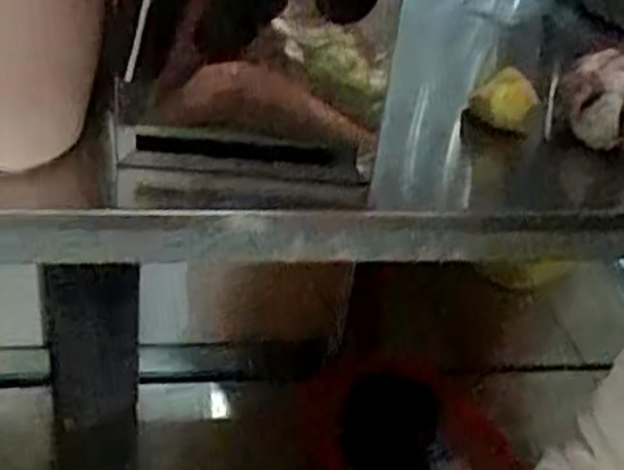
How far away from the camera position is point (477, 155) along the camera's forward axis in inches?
18.63

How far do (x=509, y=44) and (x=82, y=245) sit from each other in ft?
1.170

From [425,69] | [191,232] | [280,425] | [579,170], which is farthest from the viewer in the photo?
[280,425]

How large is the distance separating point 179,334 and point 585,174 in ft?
1.501

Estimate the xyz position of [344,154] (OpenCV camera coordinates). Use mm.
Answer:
(15, -37, 414)

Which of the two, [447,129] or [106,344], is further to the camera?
[106,344]

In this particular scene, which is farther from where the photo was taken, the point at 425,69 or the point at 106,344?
the point at 106,344

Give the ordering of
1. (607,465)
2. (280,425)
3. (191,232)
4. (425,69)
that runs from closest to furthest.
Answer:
(607,465) → (191,232) → (425,69) → (280,425)

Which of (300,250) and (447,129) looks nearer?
(300,250)

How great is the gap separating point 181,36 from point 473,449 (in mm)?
554

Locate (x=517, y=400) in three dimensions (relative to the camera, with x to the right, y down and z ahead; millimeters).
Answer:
(208, 167, 919)

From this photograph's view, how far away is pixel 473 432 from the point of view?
913 mm

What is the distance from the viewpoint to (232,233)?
1.311ft

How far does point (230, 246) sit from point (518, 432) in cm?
59.7

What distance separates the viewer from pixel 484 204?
47.2 centimetres

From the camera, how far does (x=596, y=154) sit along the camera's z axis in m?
0.471

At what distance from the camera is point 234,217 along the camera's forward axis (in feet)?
1.301

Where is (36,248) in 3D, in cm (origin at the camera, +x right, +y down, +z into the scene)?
(-12.0, 0.6, 38.8)

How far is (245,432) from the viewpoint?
85.6 cm

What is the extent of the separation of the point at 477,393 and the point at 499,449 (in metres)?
0.070

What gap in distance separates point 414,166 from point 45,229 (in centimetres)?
36.2

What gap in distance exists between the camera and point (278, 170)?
407 millimetres

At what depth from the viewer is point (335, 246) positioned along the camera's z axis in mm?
421
